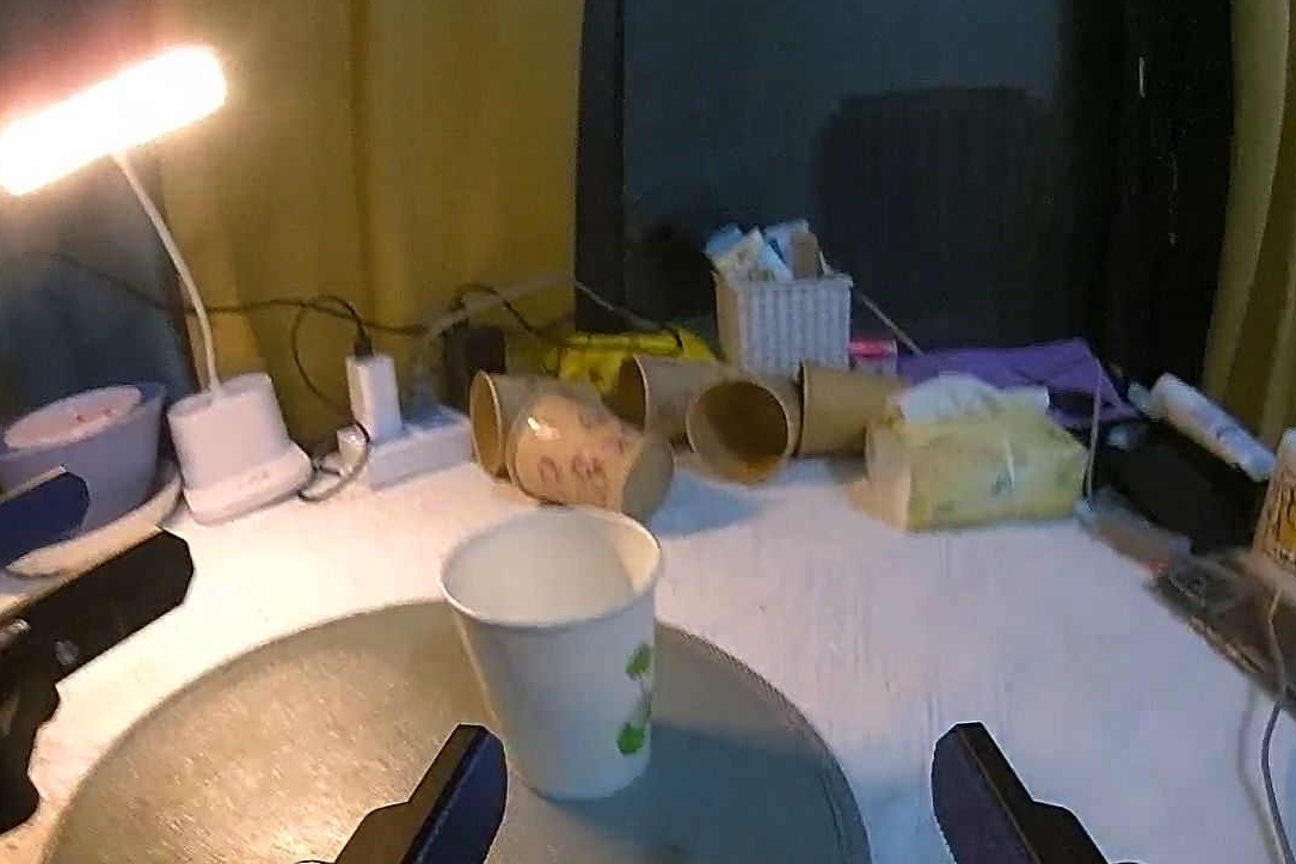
### Would the power strip at (413, 449) have to move rightward in the image to sit directly above or below the yellow tissue pack at (975, 461)?
yes

### If the robot finishes with the yellow tissue pack at (975, 461) and moves on to the power strip at (413, 449), is its sideways motion in the image to the right or left?
left

### If the gripper traveled in a straight line from the camera to each object, which trip would be longer, the white paper cup at (569, 653) or the power strip at (413, 449)?
the power strip

### Reading the picture as a north-up map, is the white paper cup at (569, 653) further north than the yellow tissue pack at (975, 461)?
no

